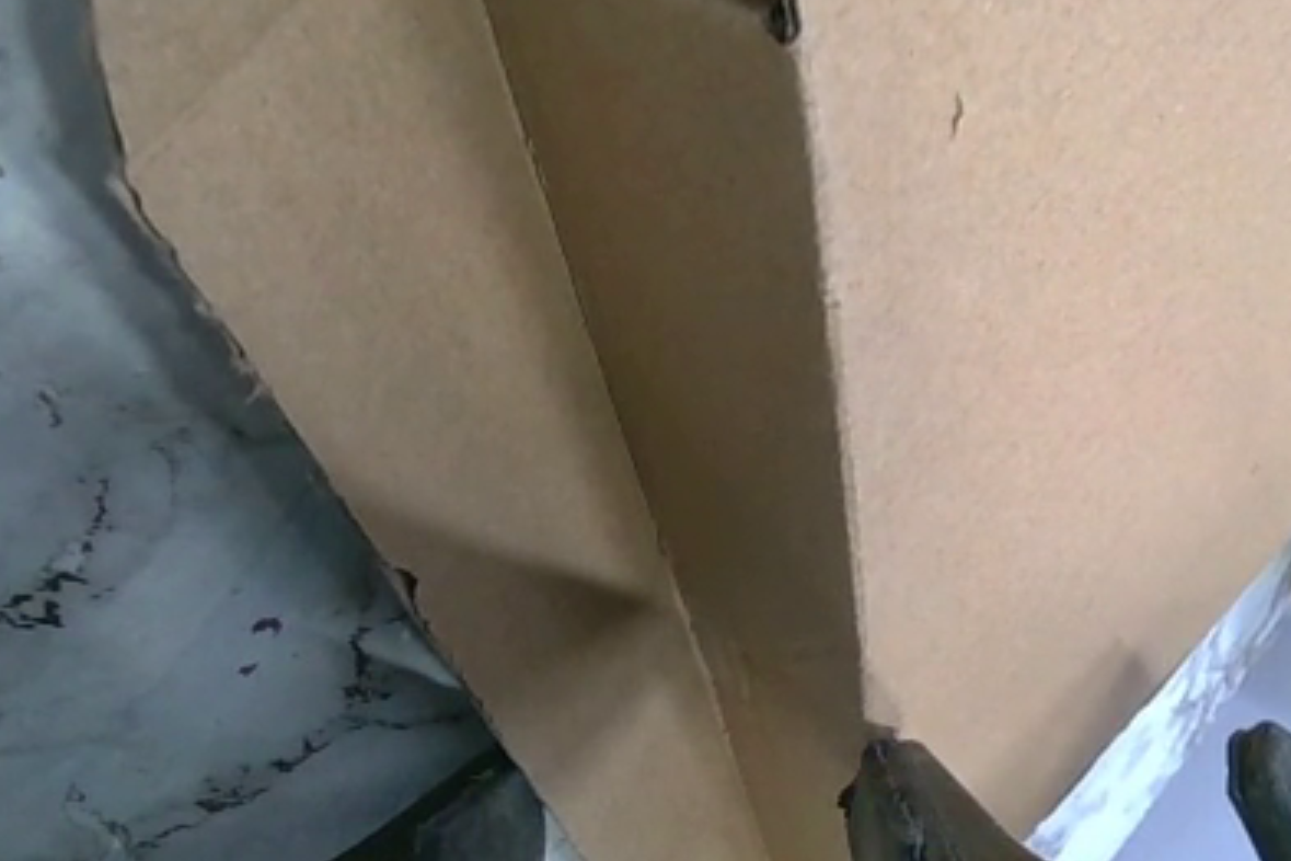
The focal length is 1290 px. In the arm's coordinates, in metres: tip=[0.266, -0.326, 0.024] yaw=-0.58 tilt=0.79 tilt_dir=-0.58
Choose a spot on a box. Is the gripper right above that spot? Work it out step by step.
Box: pixel (993, 139)
Spot straight below the gripper: (637, 715)
Error right in the image ≈ 0.015 m
Error up in the image ≈ 0.080 m
Image right, in the arm's axes = (cos(yaw), sin(yaw)) = (cos(-0.58), sin(-0.58)) = (0.836, -0.548)
Image up, in the arm's axes = (-sin(yaw), cos(yaw)) = (0.548, 0.836)
Move = error right · image right + error up · image up = 0.015 · (0.836, -0.548) + 0.080 · (0.548, 0.836) = (0.056, 0.059) m
Goal = tip + move = (0.266, -0.326) + (0.056, 0.059) = (0.322, -0.267) m
Length of the move = √(0.056² + 0.059²) = 0.081 m
Lined up (within 0.02 m)? 0.081 ≥ 0.02, so no
